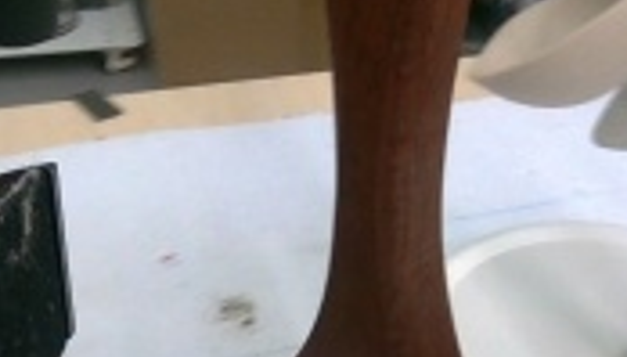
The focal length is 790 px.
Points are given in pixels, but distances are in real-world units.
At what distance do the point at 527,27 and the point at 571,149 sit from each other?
0.735 ft

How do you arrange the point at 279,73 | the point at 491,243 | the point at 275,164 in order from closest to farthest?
the point at 491,243 < the point at 275,164 < the point at 279,73

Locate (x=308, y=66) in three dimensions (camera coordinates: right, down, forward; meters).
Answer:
(-0.014, -0.279, 1.957)

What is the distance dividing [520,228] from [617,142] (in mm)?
101

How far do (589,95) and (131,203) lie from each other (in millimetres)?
262

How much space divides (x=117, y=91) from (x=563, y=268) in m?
1.656

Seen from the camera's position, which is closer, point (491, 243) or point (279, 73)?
point (491, 243)

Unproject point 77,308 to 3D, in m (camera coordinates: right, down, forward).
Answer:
(-0.111, 0.061, 0.366)

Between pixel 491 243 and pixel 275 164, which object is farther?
pixel 275 164

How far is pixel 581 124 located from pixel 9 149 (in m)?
0.380

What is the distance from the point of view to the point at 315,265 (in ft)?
1.316

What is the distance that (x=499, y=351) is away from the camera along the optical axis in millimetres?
339

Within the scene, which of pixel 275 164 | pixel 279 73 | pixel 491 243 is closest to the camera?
pixel 491 243

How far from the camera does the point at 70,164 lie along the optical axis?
469mm

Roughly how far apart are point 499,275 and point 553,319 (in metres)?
0.034

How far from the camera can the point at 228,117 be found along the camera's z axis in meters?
0.533

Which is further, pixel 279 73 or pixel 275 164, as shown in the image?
pixel 279 73

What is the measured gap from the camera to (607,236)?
41.1 centimetres

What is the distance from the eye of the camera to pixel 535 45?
0.300m

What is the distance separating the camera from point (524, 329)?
35.1cm

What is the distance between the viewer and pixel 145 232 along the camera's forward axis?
416 millimetres

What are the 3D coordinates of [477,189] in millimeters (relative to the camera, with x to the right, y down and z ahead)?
(97, 6, 468)

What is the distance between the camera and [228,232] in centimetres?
41.9
